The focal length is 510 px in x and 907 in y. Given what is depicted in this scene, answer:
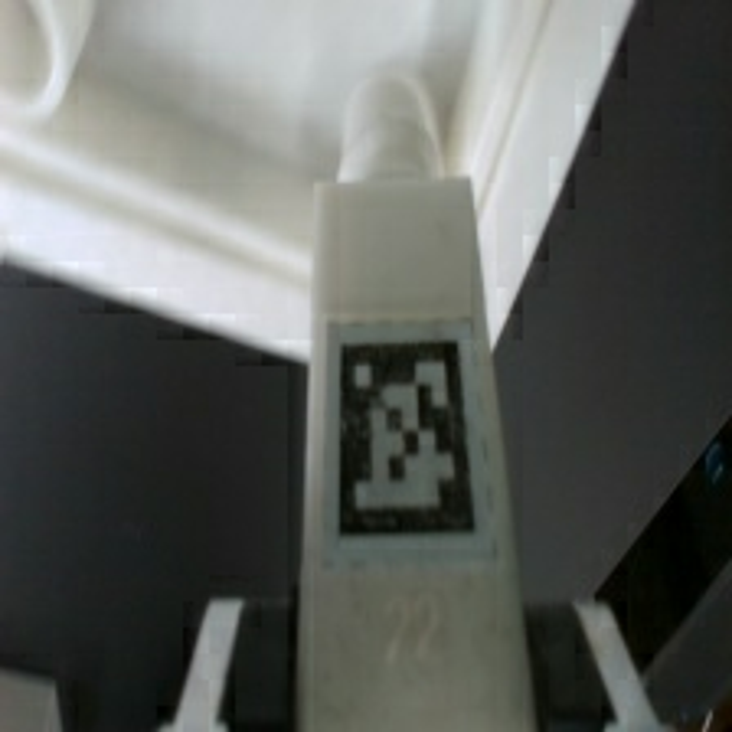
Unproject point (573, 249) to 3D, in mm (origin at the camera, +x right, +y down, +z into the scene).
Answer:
(82, -25, 211)

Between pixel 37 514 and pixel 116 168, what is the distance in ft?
0.549

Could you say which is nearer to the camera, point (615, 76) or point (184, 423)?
point (615, 76)

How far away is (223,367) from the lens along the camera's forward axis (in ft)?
0.771

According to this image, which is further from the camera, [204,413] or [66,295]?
[204,413]

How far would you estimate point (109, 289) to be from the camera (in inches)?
6.92

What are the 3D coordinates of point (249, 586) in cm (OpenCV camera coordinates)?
(-7.4, 7.8, 31.5)

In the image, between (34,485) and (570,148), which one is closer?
(570,148)

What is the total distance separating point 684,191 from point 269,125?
15.8cm

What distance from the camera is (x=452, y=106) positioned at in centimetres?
18.0

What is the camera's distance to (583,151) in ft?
0.630

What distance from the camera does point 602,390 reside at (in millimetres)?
246

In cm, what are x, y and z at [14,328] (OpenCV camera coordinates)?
(-15.3, -0.8, 22.2)

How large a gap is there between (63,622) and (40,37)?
0.807 feet

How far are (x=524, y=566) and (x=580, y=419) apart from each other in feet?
0.256

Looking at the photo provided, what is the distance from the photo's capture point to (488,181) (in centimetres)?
16.2

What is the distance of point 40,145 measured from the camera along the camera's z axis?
171 millimetres

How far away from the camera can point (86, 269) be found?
0.171m

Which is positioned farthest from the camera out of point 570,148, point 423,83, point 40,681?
point 40,681

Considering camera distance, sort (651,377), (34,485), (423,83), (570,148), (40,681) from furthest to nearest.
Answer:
(40,681), (34,485), (651,377), (423,83), (570,148)

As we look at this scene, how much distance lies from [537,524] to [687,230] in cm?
12.2

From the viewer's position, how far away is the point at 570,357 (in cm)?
23.7

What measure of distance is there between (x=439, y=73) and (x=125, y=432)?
0.178 metres
